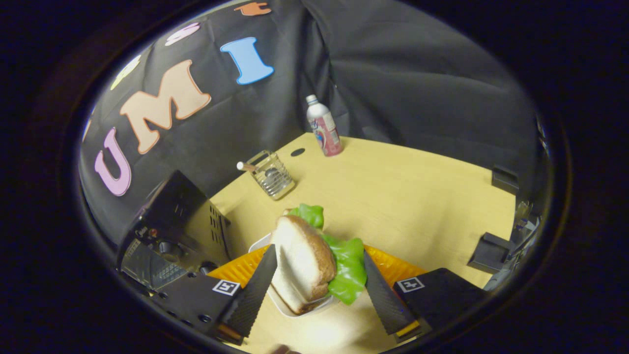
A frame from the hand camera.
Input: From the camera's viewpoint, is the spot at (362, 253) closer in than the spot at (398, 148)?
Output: yes
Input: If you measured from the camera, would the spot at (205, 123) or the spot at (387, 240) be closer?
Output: the spot at (387, 240)
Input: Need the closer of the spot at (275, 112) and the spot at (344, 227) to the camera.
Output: the spot at (344, 227)
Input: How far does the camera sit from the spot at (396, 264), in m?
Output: ~0.089 m
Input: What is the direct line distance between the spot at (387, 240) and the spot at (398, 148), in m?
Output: ~0.265 m
